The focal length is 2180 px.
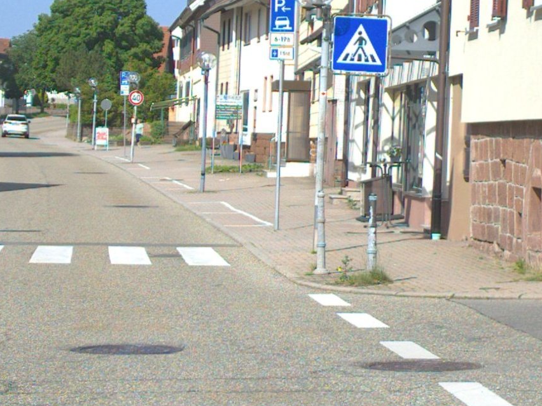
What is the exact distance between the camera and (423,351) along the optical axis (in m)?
15.5

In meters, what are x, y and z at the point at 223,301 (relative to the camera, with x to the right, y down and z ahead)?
(-0.44, 0.92, 20.50)

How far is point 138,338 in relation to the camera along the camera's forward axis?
16.3 metres

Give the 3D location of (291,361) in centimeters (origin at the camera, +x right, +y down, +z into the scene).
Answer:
(14, 106, 1469)

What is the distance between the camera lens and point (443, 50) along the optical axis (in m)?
34.1

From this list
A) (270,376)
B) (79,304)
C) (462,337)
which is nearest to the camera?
(270,376)

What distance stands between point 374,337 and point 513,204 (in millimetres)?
12041

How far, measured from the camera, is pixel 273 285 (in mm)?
23237

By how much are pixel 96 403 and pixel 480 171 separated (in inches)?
776

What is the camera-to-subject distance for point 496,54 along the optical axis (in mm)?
29168

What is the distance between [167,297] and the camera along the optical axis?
68.8ft

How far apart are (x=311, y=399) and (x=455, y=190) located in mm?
19705

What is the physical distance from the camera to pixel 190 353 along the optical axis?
50.2 ft

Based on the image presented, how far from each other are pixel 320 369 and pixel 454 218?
713 inches

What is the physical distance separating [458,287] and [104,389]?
9.47 metres

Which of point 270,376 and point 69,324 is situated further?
point 69,324

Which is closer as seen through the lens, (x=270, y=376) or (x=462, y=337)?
(x=270, y=376)

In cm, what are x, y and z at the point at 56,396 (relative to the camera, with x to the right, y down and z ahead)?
(-124, 112, 1266)

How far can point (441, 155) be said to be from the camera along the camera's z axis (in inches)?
1375

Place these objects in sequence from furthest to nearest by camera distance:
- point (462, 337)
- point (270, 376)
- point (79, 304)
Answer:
point (79, 304), point (462, 337), point (270, 376)

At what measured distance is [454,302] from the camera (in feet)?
66.9

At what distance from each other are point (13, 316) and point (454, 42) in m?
15.1
